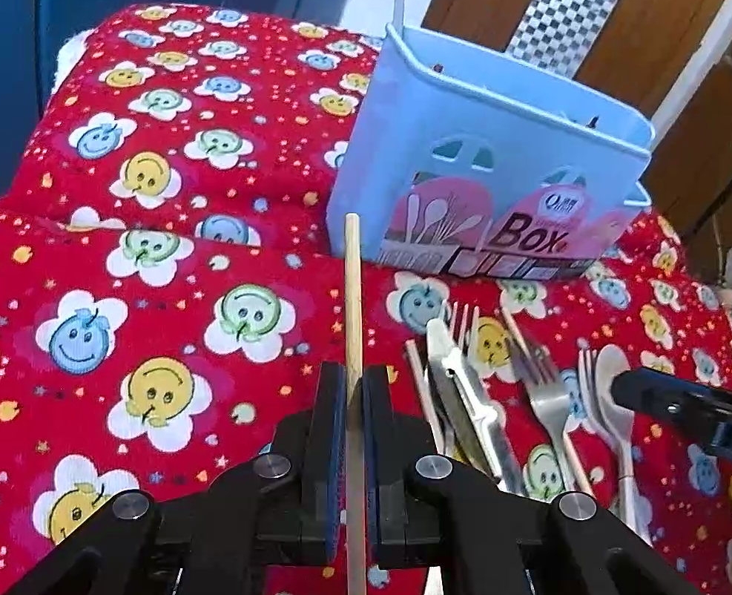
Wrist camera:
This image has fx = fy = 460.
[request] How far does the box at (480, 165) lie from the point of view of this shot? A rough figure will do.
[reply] 194 millimeters
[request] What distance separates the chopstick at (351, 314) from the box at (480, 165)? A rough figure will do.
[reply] 101 millimeters
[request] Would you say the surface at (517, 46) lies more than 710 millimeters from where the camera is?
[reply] yes
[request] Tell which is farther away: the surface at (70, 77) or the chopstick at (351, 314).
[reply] the surface at (70, 77)
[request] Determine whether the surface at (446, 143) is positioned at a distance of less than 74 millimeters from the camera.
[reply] no
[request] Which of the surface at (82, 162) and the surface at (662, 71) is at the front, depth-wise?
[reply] the surface at (82, 162)
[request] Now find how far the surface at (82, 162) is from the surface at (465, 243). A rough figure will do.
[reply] 216 millimeters
